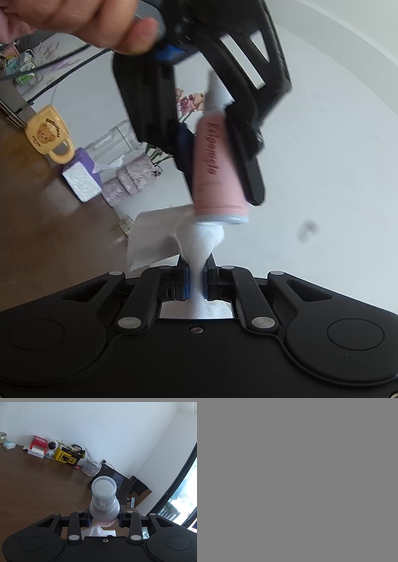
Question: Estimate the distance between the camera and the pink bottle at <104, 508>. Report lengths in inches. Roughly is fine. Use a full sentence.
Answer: The distance from the camera to the pink bottle at <104, 508> is 4 in.

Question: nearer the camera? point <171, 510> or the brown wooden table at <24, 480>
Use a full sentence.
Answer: Point <171, 510> and the brown wooden table at <24, 480> differ in depth, and the closer of them is the brown wooden table at <24, 480>.

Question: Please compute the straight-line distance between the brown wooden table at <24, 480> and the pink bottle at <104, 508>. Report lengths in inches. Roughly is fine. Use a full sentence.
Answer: The 3D distance between the brown wooden table at <24, 480> and the pink bottle at <104, 508> comes to 16 in.

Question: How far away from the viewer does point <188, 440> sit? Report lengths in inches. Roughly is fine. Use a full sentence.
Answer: From the lens, point <188, 440> is about 44 in away.

